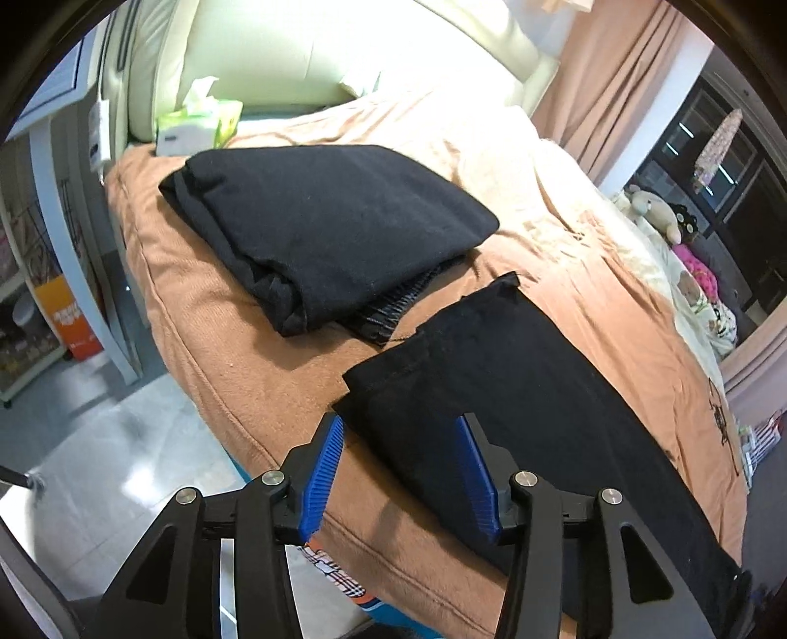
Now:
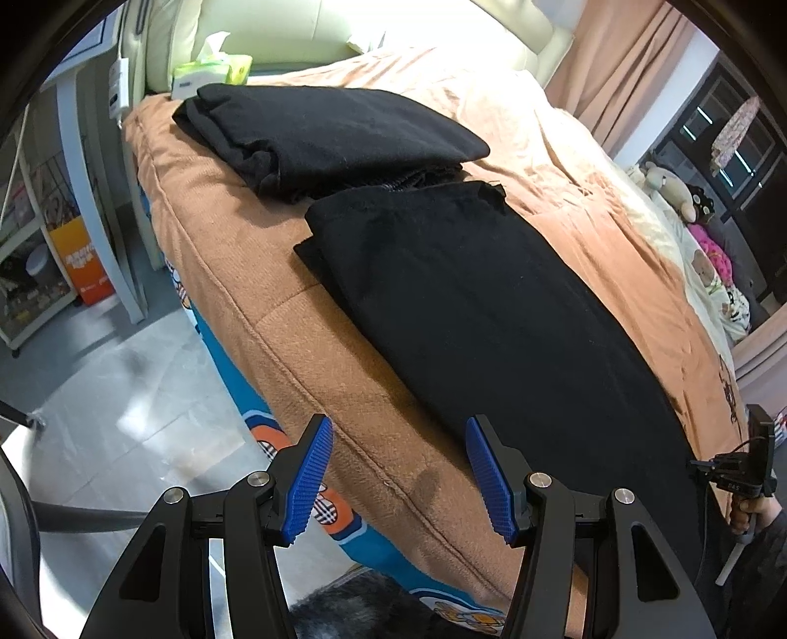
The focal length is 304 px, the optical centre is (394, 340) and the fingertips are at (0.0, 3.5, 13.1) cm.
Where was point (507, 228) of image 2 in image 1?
[521, 322]
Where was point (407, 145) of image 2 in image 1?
[428, 244]
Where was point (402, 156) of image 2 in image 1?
[426, 263]
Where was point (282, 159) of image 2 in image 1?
[306, 298]
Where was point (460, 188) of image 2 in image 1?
[483, 295]
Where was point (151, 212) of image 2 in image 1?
[150, 320]
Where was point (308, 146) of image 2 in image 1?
[333, 272]
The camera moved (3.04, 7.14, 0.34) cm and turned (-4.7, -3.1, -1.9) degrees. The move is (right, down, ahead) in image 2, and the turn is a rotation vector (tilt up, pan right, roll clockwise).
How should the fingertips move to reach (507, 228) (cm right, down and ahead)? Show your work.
In image 1: (521, 322)
Lens distortion: too large to triangulate
Depth ~ 24.3 cm
Right of the camera ~ 10.0 cm
Down from the camera ~ -9.9 cm
Offset = (right, down, depth) - fingertips = (10.0, -9.9, 24.3) - (0.0, 3.5, 13.1) = (10.0, -13.4, 11.2) cm
Would closing now pinch that exact spot? no
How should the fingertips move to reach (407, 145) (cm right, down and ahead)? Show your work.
In image 1: (428, 244)
Lens distortion: too large to triangulate
Depth ~ 22.5 cm
Right of the camera ~ 1.2 cm
Down from the camera ~ -17.0 cm
Offset = (right, down, depth) - fingertips = (1.2, -17.0, 22.5) - (0.0, 3.5, 13.1) = (1.2, -20.5, 9.4) cm
Would closing now pinch that exact spot? no
